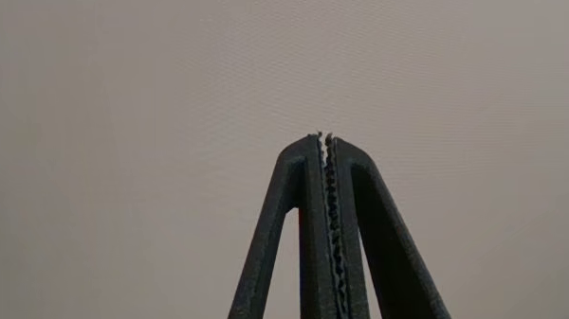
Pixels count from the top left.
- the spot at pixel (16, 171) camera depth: 47.7 cm
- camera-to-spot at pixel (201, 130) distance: 47.4 cm
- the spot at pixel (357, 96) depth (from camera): 47.3 cm
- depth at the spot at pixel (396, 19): 43.5 cm
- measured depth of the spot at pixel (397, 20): 43.5 cm
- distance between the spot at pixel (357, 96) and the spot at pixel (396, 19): 6.7 cm
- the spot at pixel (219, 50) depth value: 43.2 cm
